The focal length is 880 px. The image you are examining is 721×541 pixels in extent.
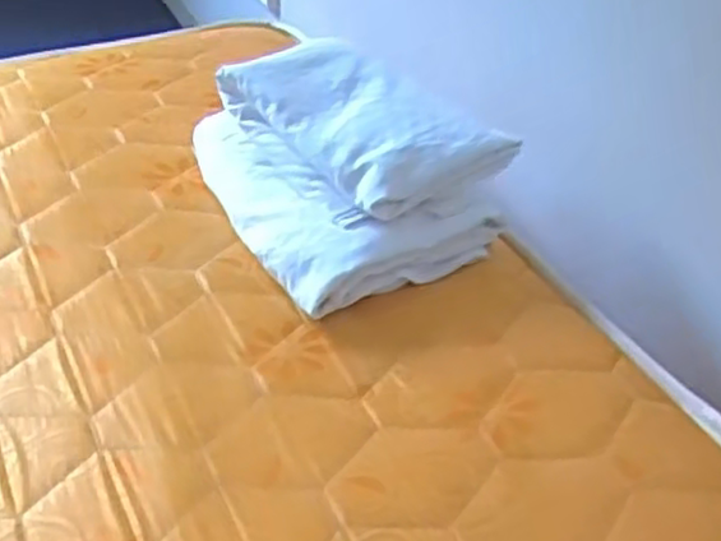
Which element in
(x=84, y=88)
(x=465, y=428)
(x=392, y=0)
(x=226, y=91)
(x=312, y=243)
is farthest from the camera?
(x=392, y=0)

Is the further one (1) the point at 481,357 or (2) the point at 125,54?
(2) the point at 125,54

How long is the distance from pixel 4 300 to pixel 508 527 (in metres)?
0.529

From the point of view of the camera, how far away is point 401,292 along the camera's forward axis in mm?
896

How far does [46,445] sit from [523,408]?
412mm

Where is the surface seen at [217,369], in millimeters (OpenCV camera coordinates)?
(-132, 92, 807)

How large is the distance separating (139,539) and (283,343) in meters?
0.241

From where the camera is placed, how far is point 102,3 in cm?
223.8

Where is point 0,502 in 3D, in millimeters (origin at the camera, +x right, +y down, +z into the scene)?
(-284, 183, 682)

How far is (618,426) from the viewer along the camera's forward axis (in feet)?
2.496

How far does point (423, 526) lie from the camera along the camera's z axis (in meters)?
0.689

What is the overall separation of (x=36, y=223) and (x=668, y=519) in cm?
69.7

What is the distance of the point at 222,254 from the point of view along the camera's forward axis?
3.058ft

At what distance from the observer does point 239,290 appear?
0.889 metres

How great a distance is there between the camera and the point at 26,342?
0.819m

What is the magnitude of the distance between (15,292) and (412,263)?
1.322ft

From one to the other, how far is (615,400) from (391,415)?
0.200 m

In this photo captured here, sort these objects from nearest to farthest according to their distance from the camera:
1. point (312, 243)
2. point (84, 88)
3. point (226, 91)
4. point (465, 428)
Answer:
1. point (465, 428)
2. point (312, 243)
3. point (226, 91)
4. point (84, 88)

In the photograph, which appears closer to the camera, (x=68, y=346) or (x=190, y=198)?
(x=68, y=346)

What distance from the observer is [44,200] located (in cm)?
99.0

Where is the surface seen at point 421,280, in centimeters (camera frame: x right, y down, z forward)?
(6.2, 1.0, 89.9)

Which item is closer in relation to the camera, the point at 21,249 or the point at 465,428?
the point at 465,428

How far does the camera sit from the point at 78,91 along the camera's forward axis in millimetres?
1181
